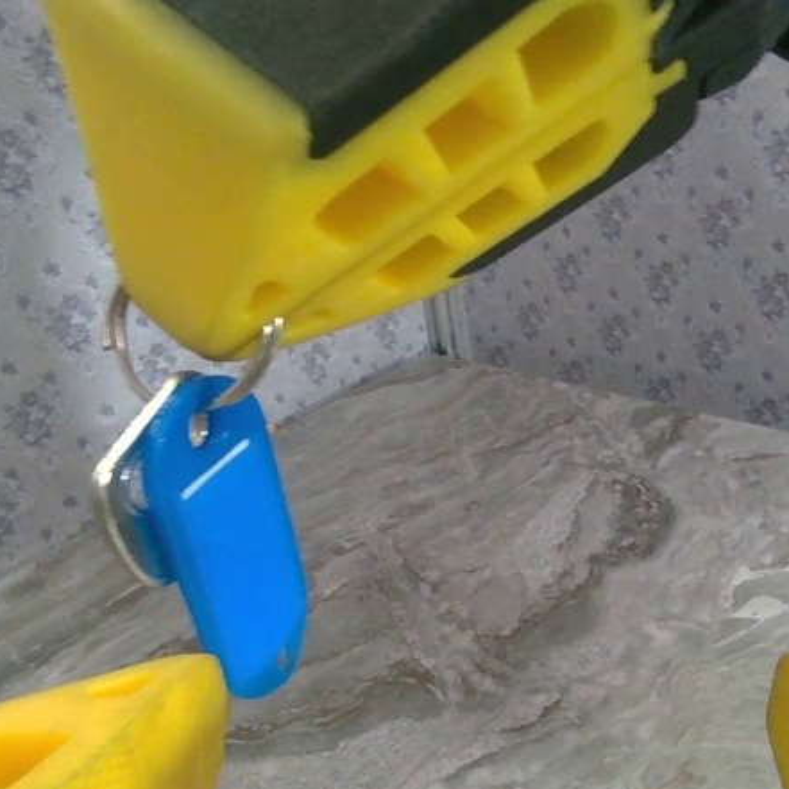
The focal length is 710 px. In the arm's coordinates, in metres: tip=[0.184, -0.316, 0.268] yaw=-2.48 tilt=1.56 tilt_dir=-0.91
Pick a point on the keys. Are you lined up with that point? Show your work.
Keys: pixel (228, 537)
Going straight down, the gripper lands at: (496, 694)
Offset right in the image ≈ -0.029 m
Offset up in the image ≈ 0.000 m
Image right, in the arm's axes = (cos(yaw), sin(yaw)) = (cos(-2.48), sin(-2.48)) = (-0.789, -0.614)
Image up, in the arm's axes = (-sin(yaw), cos(yaw)) = (0.614, -0.789)
Move = offset right * image right + offset up * image up = -0.029 * (-0.789, -0.614) + 0.000 * (0.614, -0.789) = (0.023, 0.018) m
Goal = tip + move = (0.184, -0.316) + (0.023, 0.018) = (0.207, -0.298) m
Length of the move = sqrt(0.023^2 + 0.018^2) = 0.029 m
Lined up (within 0.02 m)? 0.029 >= 0.02, so no
